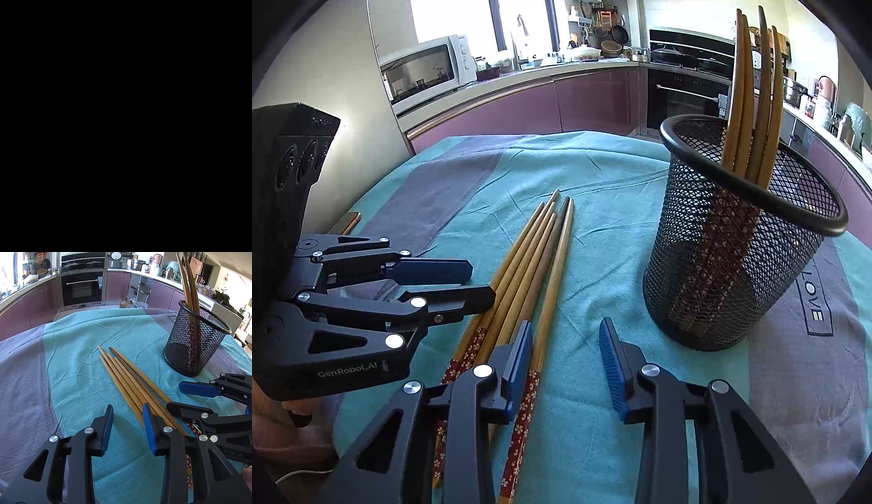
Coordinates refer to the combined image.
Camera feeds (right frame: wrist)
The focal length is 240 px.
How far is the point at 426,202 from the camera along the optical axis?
9.24 inches

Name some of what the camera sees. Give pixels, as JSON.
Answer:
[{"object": "black mesh holder", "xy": [744, 240]}]

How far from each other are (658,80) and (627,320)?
236.2 cm

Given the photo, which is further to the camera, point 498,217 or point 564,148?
point 564,148

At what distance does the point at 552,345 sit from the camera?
124 mm

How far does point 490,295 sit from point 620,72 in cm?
199.9

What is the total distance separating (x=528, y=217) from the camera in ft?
0.635

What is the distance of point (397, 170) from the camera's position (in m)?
0.332

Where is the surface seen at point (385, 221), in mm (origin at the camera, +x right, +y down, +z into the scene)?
(-220, -58, 229)

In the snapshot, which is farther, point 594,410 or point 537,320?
point 537,320

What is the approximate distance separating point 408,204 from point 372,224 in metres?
0.062

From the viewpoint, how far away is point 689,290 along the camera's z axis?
94mm

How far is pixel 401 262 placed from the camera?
0.394ft

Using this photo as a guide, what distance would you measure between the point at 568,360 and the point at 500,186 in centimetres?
18.6

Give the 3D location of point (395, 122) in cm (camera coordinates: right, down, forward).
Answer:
(-36.9, -31.9, 34.8)

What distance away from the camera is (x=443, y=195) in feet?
0.778

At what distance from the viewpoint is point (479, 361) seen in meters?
0.114
